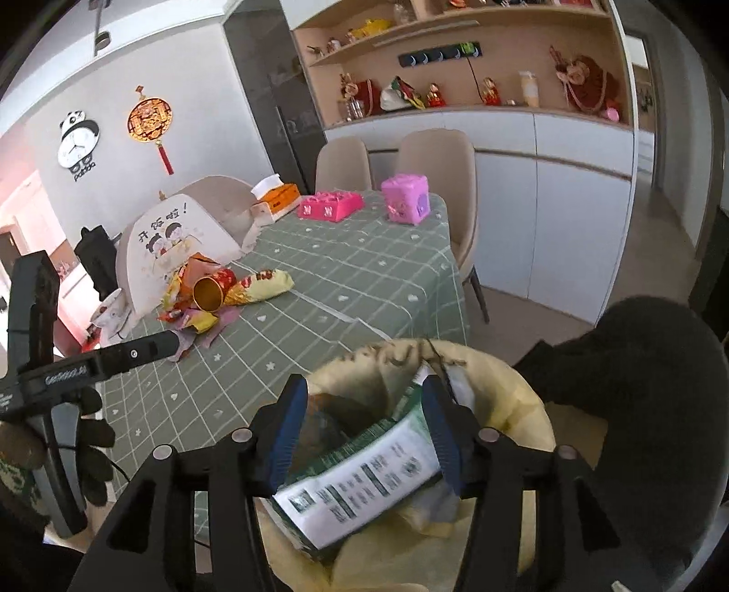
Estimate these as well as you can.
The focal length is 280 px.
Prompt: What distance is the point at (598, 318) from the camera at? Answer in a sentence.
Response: The point at (598, 318) sits about 1021 mm away.

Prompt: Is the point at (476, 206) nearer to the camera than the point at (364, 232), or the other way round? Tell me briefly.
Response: Going with the point at (364, 232).

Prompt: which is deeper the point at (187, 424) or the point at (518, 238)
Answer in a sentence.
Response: The point at (518, 238) is farther.

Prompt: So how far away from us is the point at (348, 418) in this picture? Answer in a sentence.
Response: I'd say 218 mm.

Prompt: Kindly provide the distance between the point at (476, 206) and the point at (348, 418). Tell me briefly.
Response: Around 922 mm, point to point.

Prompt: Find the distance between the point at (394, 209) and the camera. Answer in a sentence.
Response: It's about 549 mm away.

